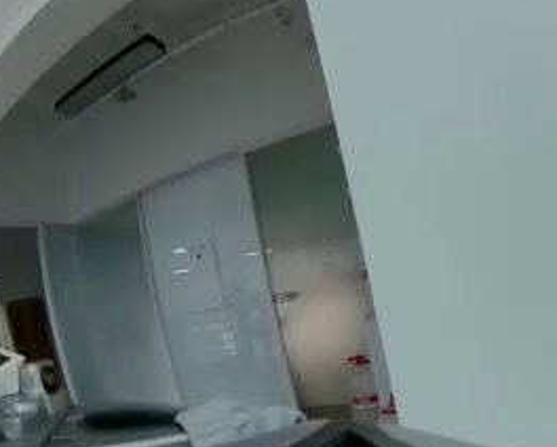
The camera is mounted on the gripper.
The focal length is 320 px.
### Is the spot at pixel (x=112, y=353) less than 2 m from the camera? True or false?
False.

### The spot at pixel (x=108, y=161) — depth, in meters?
3.48 m.

### Estimate the distance from the camera to the spot at pixel (x=479, y=39). In meters, please.
0.40 m.

### Need the closer of the spot at pixel (x=125, y=321) and the spot at pixel (x=484, y=43) to the camera.
The spot at pixel (x=484, y=43).

### Work out how far the spot at pixel (x=271, y=93) is from the camera's viewpoint. In meters, please.
2.76 m.

### Are the camera and the spot at pixel (x=264, y=13) less than 4 m apart? True or false?
True.

### how far is the spot at pixel (x=112, y=353) from the spot at pixel (x=484, y=43) in real life
In meters, please.
4.08 m.

### How far is the spot at pixel (x=125, y=321) located from the spot at pixel (x=479, y=39), in meters?
3.75 m.

